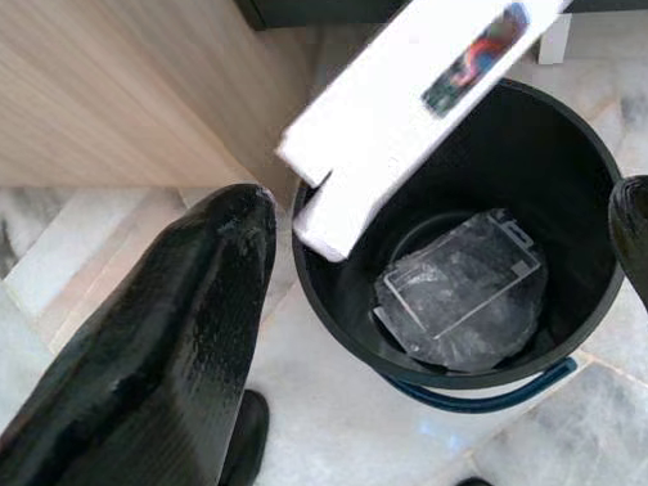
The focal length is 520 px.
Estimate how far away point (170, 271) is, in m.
0.066
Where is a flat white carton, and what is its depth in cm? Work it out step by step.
Pixel: (427, 86)
Edge pixels: (371, 41), (460, 119)
Size in pixels = √((460 − 371)² + (119 − 41)²) = 118 px
True size ≈ 9.8 cm
Distance from the camera = focal length × true size ÷ size in pixels = 520 × 9.8 ÷ 118 = 43.2 cm
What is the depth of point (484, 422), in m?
0.616
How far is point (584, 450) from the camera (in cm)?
58.7
